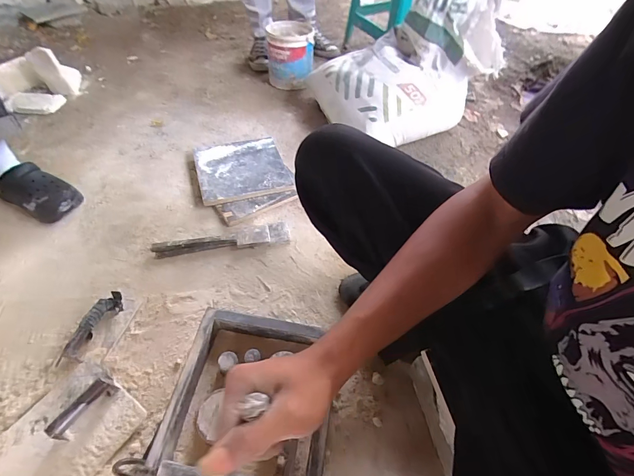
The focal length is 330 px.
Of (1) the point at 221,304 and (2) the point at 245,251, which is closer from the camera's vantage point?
(1) the point at 221,304

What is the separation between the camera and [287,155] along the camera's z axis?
104.4 centimetres

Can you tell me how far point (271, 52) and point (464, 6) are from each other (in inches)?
24.73

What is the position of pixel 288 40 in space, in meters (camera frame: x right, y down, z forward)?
(-0.099, -0.683, 1.145)

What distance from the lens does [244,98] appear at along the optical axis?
1.208 meters

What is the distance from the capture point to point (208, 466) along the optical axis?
0.699 feet

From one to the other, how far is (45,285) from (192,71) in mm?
952

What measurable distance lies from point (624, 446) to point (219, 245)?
29.13 inches

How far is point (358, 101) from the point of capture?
0.971 m

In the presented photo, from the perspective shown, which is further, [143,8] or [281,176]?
[143,8]

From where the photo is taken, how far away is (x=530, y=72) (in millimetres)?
1527

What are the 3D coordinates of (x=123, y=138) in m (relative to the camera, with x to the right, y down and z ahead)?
(-0.601, -0.310, 1.028)

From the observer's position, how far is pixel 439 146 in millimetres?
1113

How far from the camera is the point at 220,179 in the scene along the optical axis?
0.905 metres

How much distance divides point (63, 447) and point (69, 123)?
0.942 meters

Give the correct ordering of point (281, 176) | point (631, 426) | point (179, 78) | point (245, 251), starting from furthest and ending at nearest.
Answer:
1. point (179, 78)
2. point (281, 176)
3. point (245, 251)
4. point (631, 426)

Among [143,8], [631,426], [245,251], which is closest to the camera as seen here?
[631,426]

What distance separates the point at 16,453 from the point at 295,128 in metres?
0.996

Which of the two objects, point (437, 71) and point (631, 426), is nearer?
point (631, 426)

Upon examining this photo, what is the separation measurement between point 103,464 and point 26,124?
1044 millimetres

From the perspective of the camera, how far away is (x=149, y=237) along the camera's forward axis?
81.3 centimetres

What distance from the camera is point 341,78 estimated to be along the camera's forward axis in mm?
1011

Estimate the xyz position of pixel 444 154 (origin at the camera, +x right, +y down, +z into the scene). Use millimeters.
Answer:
(420, -277, 1092)
